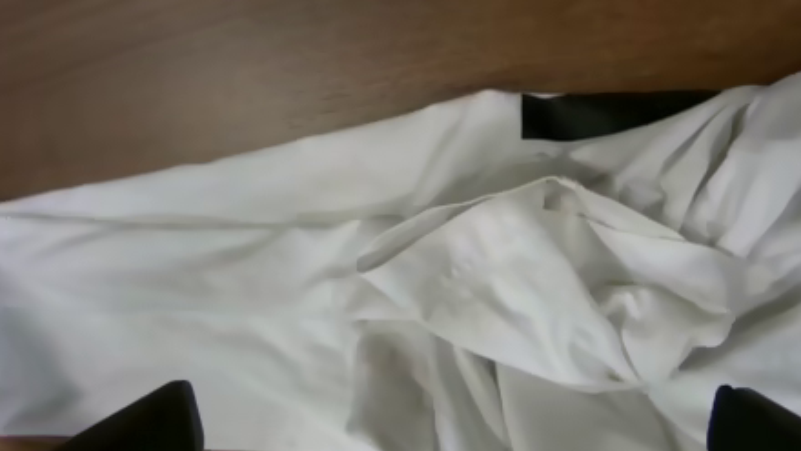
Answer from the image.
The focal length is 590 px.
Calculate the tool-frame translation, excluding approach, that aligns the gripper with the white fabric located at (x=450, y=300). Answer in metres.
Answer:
left by 0.008, then down by 0.076
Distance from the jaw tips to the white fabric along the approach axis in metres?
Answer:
0.142
